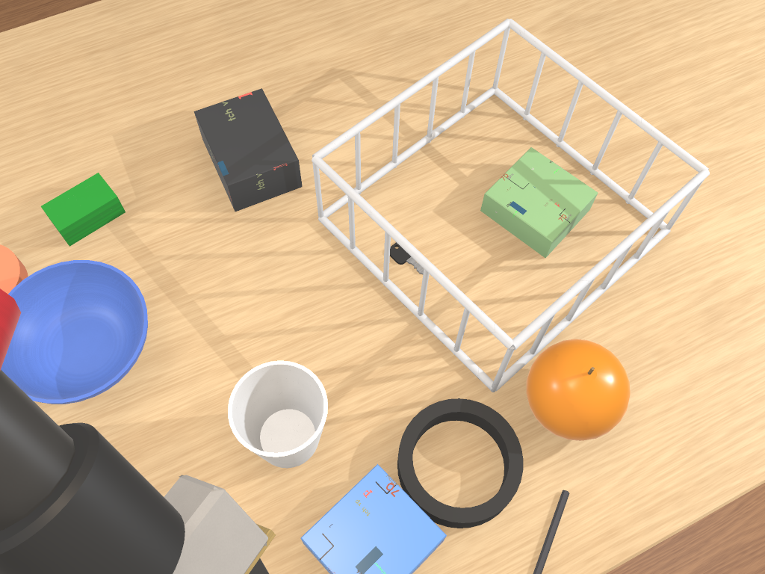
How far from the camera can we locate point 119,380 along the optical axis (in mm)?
610

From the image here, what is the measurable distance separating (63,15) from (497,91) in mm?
483

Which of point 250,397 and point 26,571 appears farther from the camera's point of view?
point 250,397

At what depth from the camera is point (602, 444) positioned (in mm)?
629

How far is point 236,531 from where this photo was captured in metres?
0.388

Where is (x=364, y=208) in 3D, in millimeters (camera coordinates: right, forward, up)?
(-14, 611, 64)

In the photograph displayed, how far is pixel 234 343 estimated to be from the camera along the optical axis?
0.664 meters

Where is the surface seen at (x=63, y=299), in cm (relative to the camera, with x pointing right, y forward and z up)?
(-28.0, 66.6, -1.1)

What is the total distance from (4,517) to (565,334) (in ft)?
1.600

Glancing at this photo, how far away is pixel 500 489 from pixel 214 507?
28.7cm

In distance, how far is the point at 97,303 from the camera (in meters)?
0.671

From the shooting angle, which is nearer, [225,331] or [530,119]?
[225,331]

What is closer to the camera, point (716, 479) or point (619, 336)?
point (716, 479)

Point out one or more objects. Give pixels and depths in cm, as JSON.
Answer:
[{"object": "key", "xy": [404, 257], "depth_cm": 70.2}, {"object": "cup", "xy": [279, 412], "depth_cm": 63.2}]

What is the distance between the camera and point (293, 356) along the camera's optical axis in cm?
65.9

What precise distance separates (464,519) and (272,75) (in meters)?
0.494

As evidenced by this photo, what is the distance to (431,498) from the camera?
58.3 cm

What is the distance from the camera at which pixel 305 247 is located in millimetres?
709
